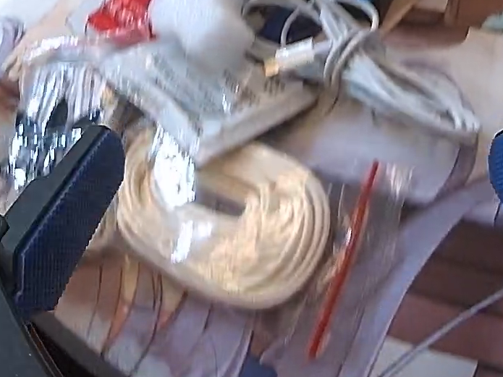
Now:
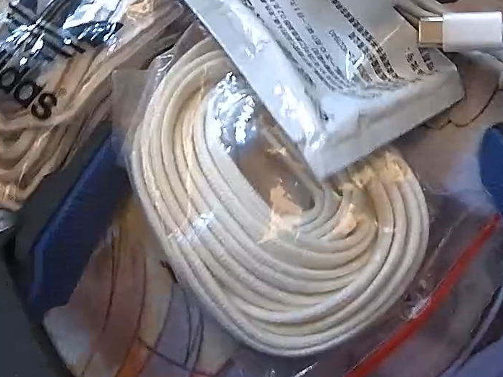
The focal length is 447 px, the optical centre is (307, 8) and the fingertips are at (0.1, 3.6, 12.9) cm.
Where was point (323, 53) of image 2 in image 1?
[208, 99]
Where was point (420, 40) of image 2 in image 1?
[267, 74]
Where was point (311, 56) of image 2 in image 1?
[201, 103]
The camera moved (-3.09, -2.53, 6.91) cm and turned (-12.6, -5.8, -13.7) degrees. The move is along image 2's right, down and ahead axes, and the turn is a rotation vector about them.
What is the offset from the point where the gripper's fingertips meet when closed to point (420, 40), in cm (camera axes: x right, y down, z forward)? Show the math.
Match in image 1: (267, 74)
Lens distortion: small
Corrected for the turn = (267, 74) rotated by (12.6, 5.8, 13.7) degrees = (310, -30)
Shift in x = 310 - 420 = -110 px
Pixels from centre = 310 - 307 = 3 px
Depth = (focal length · move right - pixels from centre · move ahead) / shift = (447 · (-3.09) - 3 · 6.91) / (-110) = (-1381.23 - 20.73) / (-110) = -1401.96 / (-110) = 12.7 cm
Right of the camera = (x - centre x) · depth / focal length = (420 - 307) · 12.7 / 447 = 3.2 cm
Down from the camera = (y - centre y) · depth / focal length = (40 - 8) · 12.7 / 447 = 0.9 cm
From the fingertips = (right, down, depth) - fingertips = (3.2, 0.9, 12.7) - (0.1, 3.6, 12.9) = (3.1, -2.7, -0.2) cm
Between the fingers? no
